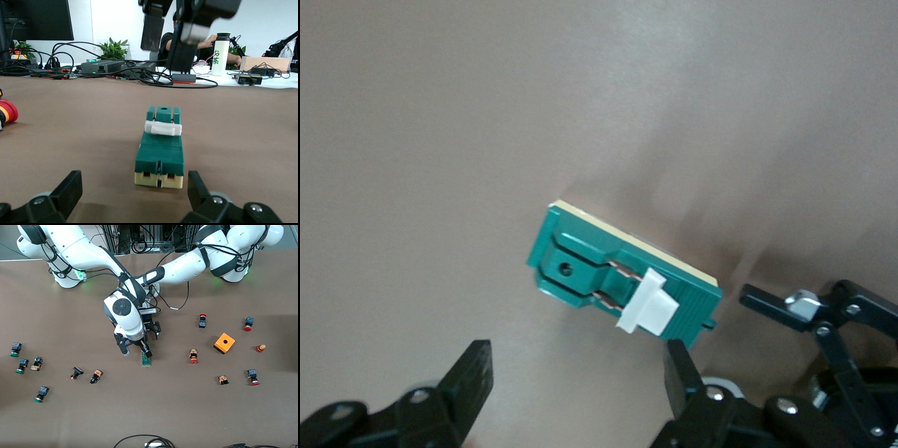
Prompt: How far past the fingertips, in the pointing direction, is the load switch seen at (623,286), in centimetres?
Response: About 5.5cm

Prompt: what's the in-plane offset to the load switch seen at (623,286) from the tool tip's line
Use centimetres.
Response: Right: 2.5cm, up: 1.7cm

